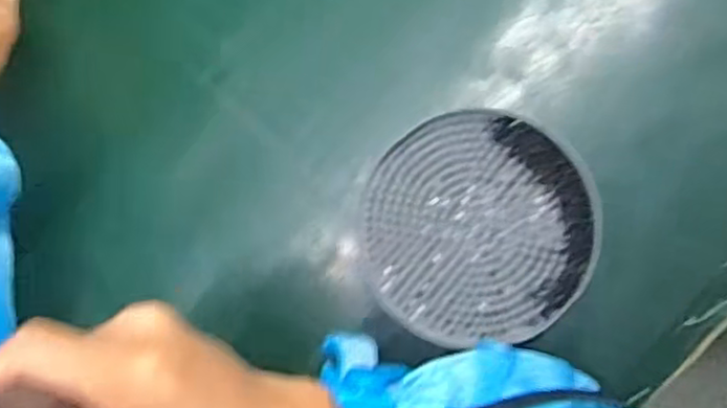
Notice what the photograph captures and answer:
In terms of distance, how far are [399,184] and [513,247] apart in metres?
0.065

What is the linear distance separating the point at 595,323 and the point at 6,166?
29.8cm

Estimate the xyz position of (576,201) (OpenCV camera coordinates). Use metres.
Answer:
(0.103, -0.001, 0.339)

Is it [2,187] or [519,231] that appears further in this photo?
[519,231]

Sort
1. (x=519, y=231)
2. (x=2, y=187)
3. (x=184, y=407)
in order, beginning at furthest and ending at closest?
(x=519, y=231) > (x=2, y=187) > (x=184, y=407)

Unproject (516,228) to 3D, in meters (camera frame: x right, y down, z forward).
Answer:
(0.076, 0.012, 0.347)

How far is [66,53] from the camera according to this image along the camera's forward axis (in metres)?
0.418

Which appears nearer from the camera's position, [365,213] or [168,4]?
[365,213]

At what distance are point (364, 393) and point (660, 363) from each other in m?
0.160

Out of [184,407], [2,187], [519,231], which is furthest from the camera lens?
[519,231]

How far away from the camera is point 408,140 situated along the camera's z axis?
35.6 cm

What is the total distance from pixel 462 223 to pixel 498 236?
1.9cm

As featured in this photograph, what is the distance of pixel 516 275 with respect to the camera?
0.347 metres

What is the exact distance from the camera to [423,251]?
354 millimetres

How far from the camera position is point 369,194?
1.173ft

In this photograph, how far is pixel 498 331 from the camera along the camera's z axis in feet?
1.138

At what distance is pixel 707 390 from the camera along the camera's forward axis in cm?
98.3

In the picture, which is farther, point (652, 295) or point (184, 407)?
point (652, 295)

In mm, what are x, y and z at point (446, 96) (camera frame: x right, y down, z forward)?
(54, -69, 454)

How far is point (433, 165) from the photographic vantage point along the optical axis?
1.160 feet

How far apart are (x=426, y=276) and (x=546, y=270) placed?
59mm

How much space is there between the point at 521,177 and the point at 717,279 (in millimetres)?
107

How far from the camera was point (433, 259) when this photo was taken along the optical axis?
35.4 cm
